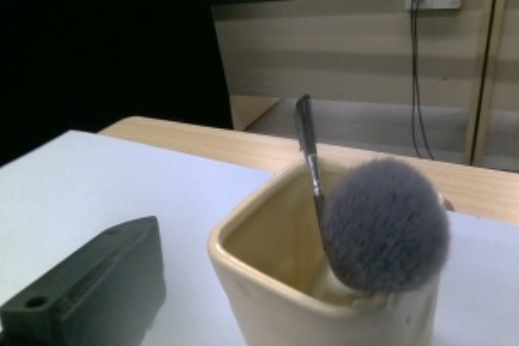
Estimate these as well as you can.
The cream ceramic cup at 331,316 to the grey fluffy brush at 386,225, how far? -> 4.7 cm
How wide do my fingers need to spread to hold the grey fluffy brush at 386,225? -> 3.0 cm
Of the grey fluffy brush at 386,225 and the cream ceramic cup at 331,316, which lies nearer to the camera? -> the grey fluffy brush
